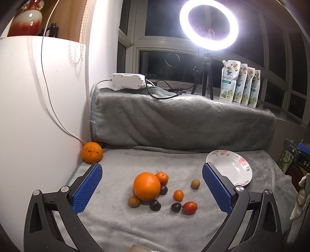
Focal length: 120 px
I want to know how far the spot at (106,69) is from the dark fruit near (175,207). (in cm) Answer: 59
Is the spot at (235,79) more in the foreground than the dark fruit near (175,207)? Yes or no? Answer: no
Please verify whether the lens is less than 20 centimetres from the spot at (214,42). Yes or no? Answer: no
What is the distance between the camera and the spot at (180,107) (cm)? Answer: 36
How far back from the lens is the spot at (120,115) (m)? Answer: 0.39
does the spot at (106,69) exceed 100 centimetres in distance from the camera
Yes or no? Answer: no
